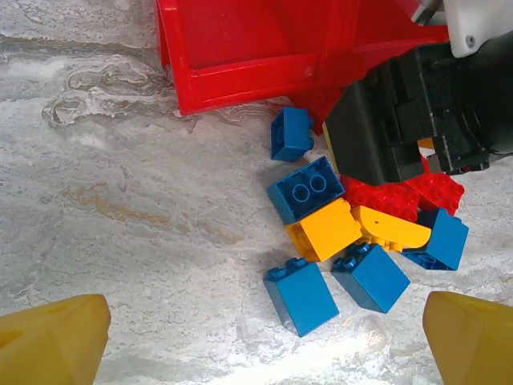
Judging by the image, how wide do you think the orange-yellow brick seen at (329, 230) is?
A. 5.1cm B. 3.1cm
B. 3.1cm
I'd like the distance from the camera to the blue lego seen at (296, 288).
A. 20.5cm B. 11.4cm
A. 20.5cm
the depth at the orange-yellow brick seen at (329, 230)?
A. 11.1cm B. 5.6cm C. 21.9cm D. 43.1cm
C. 21.9cm
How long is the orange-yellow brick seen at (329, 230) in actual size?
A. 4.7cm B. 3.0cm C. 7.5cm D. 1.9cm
A. 4.7cm
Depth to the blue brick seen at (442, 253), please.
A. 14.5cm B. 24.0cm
B. 24.0cm
